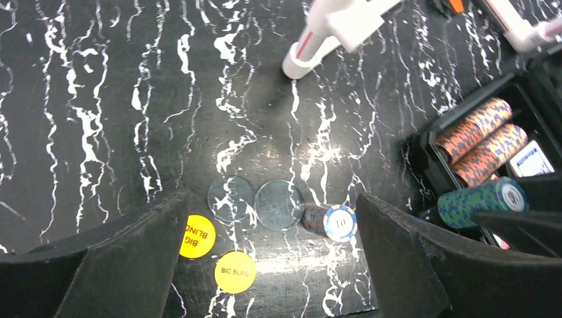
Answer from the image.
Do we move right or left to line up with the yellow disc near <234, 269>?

Left.

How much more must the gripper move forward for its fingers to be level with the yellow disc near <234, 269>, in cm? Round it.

Around 4 cm.

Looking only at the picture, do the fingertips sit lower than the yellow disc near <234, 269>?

No.

